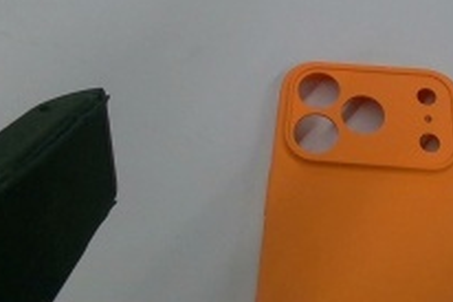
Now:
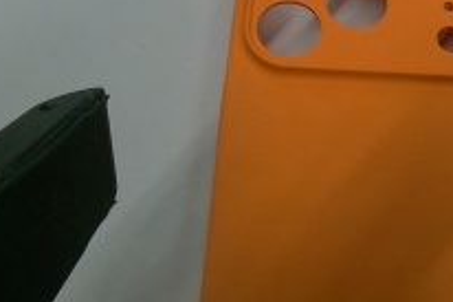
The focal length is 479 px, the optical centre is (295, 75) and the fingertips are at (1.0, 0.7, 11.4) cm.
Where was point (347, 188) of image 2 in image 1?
[355, 248]
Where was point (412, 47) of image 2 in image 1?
[402, 147]
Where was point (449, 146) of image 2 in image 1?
[428, 219]
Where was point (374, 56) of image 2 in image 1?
[375, 154]
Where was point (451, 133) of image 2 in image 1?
[430, 210]
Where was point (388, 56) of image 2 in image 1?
[384, 154]
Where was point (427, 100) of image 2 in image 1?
[413, 186]
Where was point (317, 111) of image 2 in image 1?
[335, 192]
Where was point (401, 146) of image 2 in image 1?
[394, 219]
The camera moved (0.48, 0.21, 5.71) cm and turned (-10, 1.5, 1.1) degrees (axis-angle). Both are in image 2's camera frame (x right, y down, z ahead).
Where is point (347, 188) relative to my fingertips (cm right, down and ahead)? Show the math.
In image 1: (355, 248)
Lens distortion: small
Corrected for the turn = (355, 248) rotated by (10, -1.5, -1.1) degrees = (342, 157)
Disparity in y = 157 − 188 = -31 px
Pixels from centre = 157 − 75 = 82 px
Depth = (focal length × move down − pixels from centre × move ahead) ÷ disparity = (479 × 0.21 − 82 × 5.71) ÷ (-31) = (100.59 − 468.22) ÷ (-31) = -367.63 ÷ (-31) = 11.9 cm
Right of the camera = (x − centre x) × depth ÷ focal length = (347 − 295) × 11.9 ÷ 479 = 1.3 cm
Down from the camera = (y − centre y) × depth ÷ focal length = (188 − 75) × 11.9 ÷ 479 = 2.8 cm
Offset = (right, down, depth) − fingertips = (1.3, 2.8, 11.9) − (1.0, 0.7, 11.4) = (0.3, 2.1, 0.5) cm
Is that point where the fingertips would close? no
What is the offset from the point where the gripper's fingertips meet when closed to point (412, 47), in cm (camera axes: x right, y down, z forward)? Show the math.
In image 1: (402, 147)
Lens distortion: small
Corrected for the turn = (402, 147) rotated by (10, -1.5, -1.1) degrees = (388, 61)
Disparity in x = 388 − 412 = -24 px
Pixels from centre = 388 − 295 = 93 px
Depth = (focal length × move right − pixels from centre × move ahead) ÷ disparity = (479 × 0.48 − 93 × 5.71) ÷ (-24) = (229.92 − 531.03) ÷ (-24) = -301.11 ÷ (-24) = 12.5 cm
Right of the camera = (x − centre x) × depth ÷ focal length = (412 − 295) × 12.5 ÷ 479 = 3.1 cm
Down from the camera = (y − centre y) × depth ÷ focal length = (47 − 75) × 12.5 ÷ 479 = -0.7 cm
Offset = (right, down, depth) − fingertips = (3.1, -0.7, 12.5) − (1.0, 0.7, 11.4) = (2.1, -1.4, 1.1) cm
Is that point where the fingertips would close? no
